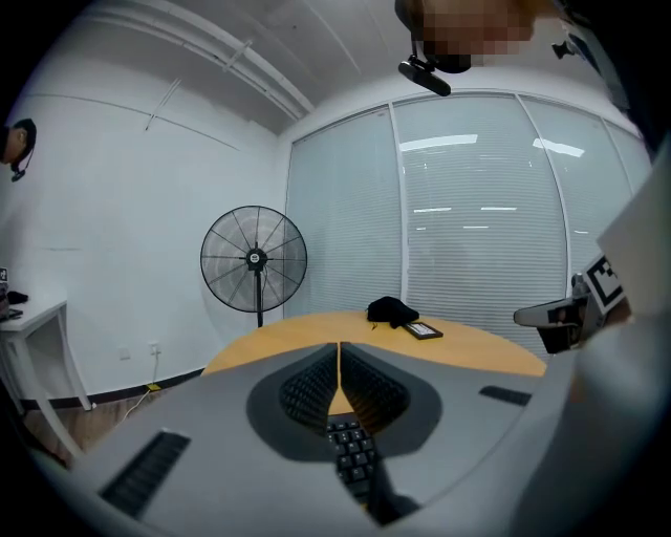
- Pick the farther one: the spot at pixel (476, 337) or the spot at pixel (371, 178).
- the spot at pixel (371, 178)
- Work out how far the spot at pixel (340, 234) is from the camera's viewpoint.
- 114.9 centimeters
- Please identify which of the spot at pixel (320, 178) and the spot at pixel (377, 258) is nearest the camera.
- the spot at pixel (377, 258)
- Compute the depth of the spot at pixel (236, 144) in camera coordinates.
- 112.1 centimeters
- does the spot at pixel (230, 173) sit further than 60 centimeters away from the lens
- yes
